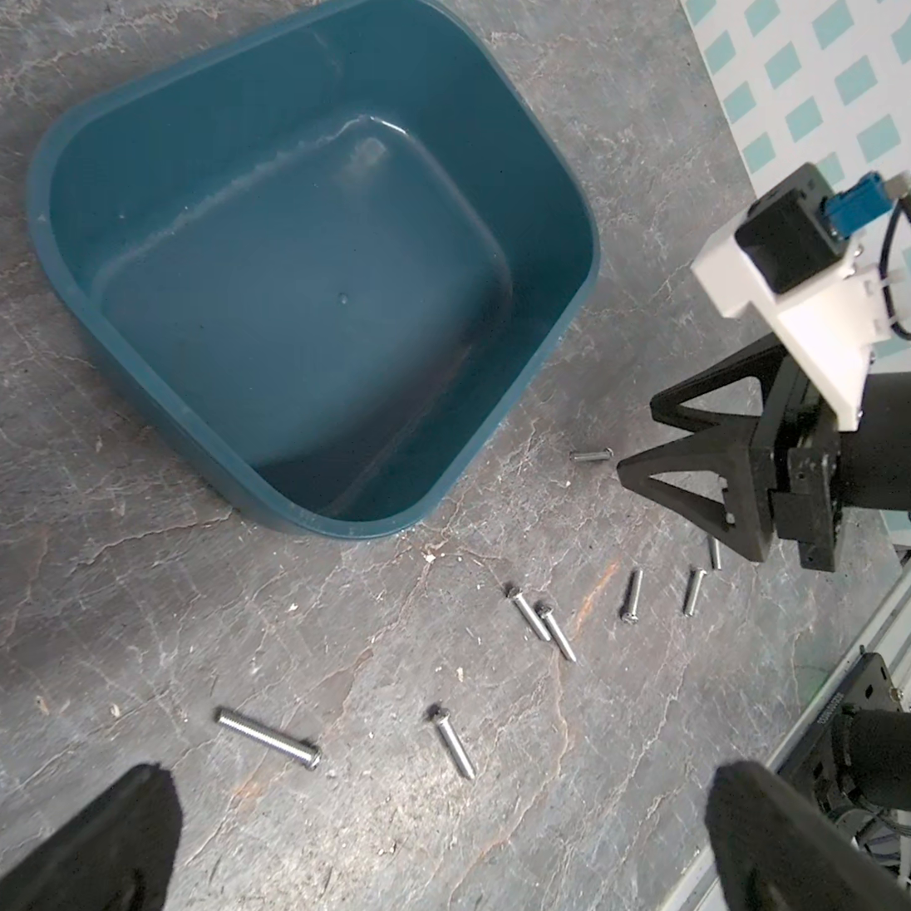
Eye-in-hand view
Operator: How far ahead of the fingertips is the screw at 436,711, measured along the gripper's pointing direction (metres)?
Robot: 0.121 metres
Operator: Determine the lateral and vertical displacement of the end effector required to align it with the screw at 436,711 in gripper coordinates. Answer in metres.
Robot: right 0.001 metres, then down 0.114 metres
